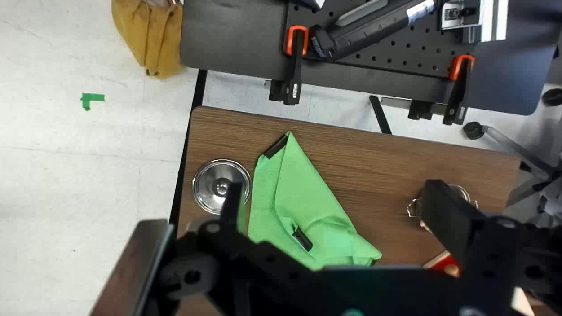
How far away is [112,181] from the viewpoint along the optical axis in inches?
49.07

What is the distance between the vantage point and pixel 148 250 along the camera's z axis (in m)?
0.10

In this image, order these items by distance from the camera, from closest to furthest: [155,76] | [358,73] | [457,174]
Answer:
[358,73] → [457,174] → [155,76]

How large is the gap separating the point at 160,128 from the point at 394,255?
0.93m

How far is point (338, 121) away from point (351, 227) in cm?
72.7

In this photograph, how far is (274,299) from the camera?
8.9 cm

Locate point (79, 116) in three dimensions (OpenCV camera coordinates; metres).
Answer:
(-0.715, -0.150, 1.169)

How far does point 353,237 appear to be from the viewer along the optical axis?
1.894ft

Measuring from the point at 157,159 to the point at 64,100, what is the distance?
0.37 meters

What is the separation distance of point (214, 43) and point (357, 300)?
1.572 ft

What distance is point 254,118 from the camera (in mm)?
541

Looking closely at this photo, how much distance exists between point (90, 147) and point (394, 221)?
1.08 meters

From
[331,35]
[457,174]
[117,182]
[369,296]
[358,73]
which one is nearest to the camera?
[369,296]

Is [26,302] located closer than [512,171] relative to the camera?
No

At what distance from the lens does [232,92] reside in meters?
1.19

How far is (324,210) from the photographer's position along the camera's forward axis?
1.942ft

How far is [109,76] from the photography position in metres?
1.15

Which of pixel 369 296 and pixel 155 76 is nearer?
pixel 369 296

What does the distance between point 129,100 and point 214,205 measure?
804 millimetres

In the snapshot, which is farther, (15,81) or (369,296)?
(15,81)

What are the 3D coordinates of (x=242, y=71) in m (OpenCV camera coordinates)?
(-0.060, -0.135, 0.510)

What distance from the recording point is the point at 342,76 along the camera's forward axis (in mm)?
532

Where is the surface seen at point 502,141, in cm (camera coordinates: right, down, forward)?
(87.7, -6.7, 131.4)
